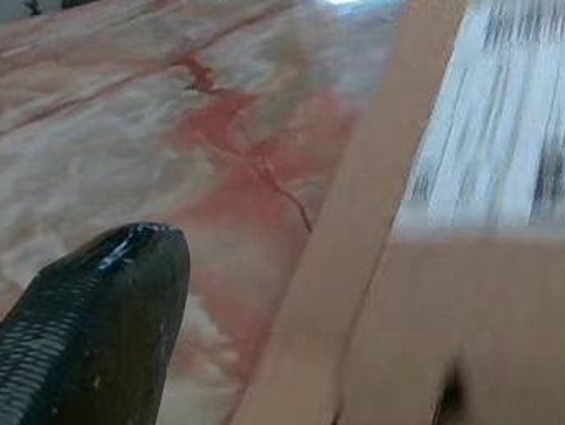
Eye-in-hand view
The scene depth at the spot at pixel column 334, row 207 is 23.8 centimeters.
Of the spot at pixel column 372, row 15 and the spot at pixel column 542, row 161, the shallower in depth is the spot at pixel column 542, row 161.
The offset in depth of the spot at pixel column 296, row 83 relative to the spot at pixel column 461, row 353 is 21.7 centimeters.
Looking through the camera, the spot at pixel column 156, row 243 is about 9.2 centimeters away.
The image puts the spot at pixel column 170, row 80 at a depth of 44.0 centimeters.
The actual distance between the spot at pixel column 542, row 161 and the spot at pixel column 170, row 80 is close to 31.5 centimeters.
